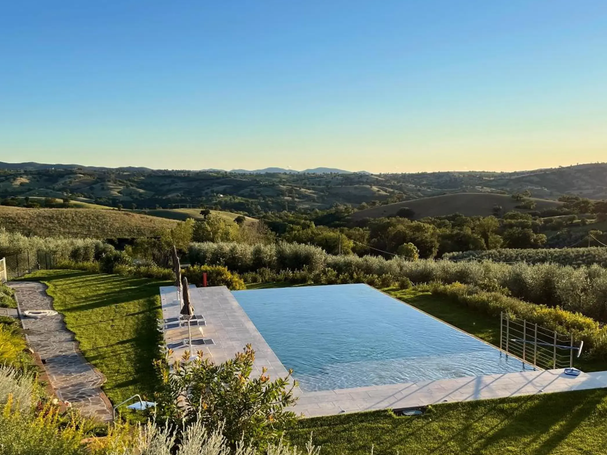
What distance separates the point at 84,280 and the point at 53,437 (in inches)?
584

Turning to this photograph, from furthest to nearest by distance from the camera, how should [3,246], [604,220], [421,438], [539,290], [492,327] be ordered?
1. [604,220]
2. [3,246]
3. [539,290]
4. [492,327]
5. [421,438]

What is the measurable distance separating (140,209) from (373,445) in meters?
57.6

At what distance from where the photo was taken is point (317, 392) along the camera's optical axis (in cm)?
752

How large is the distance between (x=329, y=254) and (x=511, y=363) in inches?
602

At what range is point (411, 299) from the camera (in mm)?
15318

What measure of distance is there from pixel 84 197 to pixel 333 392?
67.5 m

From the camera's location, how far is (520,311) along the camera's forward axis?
12.1 meters

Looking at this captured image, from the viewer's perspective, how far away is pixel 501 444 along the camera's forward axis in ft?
19.0

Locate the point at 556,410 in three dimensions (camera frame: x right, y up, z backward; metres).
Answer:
(3.50, -2.53, -6.80)

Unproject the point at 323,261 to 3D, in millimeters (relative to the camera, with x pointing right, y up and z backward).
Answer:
(824, -1380, -20226)

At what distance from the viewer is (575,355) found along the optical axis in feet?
31.2

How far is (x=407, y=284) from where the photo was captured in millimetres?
17112

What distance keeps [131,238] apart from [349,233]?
1552cm

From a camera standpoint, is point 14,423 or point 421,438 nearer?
point 14,423

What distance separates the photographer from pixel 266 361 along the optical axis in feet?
29.7

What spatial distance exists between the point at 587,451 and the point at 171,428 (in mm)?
4652

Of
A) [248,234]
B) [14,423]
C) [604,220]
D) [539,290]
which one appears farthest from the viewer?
[604,220]

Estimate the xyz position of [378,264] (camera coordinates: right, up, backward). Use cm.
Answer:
(290, -147, -1952)

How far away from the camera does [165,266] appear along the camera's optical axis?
2009 cm

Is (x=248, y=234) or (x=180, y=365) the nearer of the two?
(x=180, y=365)

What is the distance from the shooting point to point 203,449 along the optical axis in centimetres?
315

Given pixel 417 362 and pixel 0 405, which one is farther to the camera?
pixel 417 362
